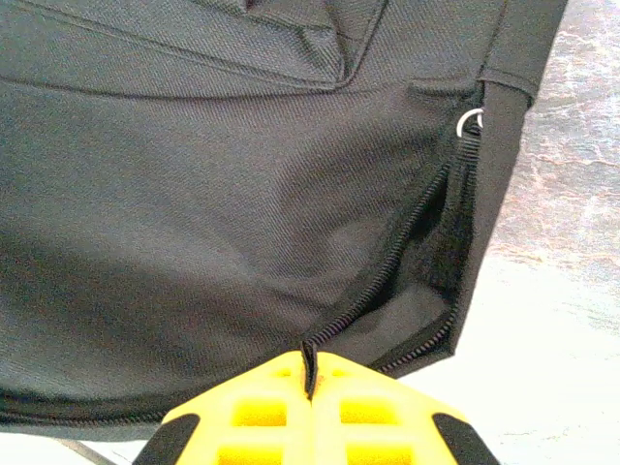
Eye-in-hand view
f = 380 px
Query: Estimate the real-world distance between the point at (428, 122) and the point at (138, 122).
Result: Around 157 mm.
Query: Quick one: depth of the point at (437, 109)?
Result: I'd say 196 mm.
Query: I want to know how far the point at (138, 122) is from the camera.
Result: 207 mm.
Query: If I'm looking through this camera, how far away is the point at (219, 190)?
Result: Somewhere near 200 mm.
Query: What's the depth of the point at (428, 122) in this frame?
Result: The depth is 196 mm.
